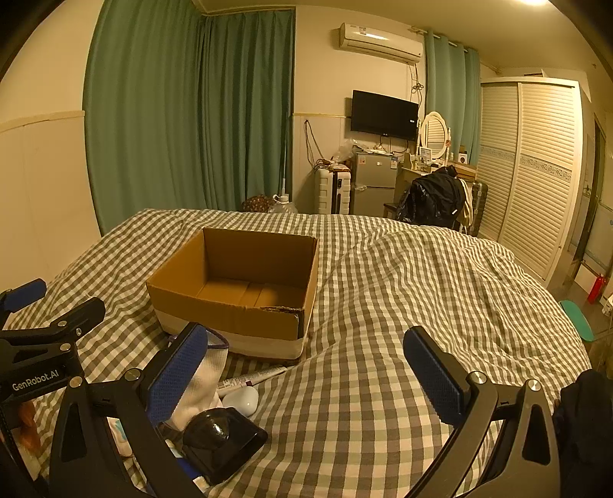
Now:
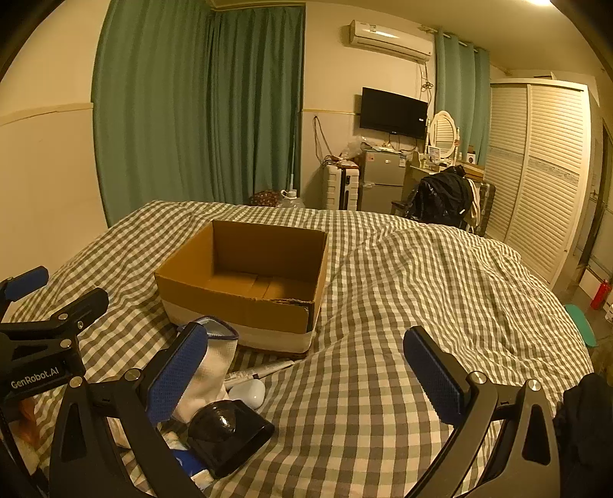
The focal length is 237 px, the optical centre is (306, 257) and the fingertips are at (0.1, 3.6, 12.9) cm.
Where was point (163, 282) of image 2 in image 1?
[155, 291]
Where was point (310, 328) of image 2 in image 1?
[300, 335]
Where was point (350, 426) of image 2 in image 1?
[342, 432]
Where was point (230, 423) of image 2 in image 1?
[223, 431]
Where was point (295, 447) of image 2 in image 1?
[288, 454]
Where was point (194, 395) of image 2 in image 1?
[187, 403]
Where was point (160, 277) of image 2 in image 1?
[151, 287]
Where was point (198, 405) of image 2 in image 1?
[191, 413]
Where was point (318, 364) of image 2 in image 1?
[310, 371]
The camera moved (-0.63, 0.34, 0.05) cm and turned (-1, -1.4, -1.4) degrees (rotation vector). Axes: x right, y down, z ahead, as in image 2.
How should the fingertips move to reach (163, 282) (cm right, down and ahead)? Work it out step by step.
In image 1: (155, 291)
Lens distortion: too large to triangulate
Depth by eye ≈ 26.3 cm
Right of the camera ≈ -18.4 cm
Down from the camera ≈ 3.2 cm
Offset = (right, down, depth) - fingertips = (-18.4, 3.2, 26.3) - (0.1, 3.6, 12.9) = (-18.5, -0.4, 13.4) cm
Between the fingers? no
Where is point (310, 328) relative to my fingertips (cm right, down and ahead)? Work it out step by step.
In image 1: (300, 335)
Lens distortion: small
With the camera's turn undone = (300, 335) rotated by (1, 1.4, 1.4) degrees = (304, 330)
Parallax in x = 304 - 310 = -6 px, too small to triangulate
Depth by eye ≈ 26.9 cm
Right of the camera ≈ 0.4 cm
Down from the camera ≈ 8.3 cm
Offset = (right, down, depth) - fingertips = (0.4, 8.3, 26.9) - (0.1, 3.6, 12.9) = (0.3, 4.7, 14.0) cm
Between the fingers? no
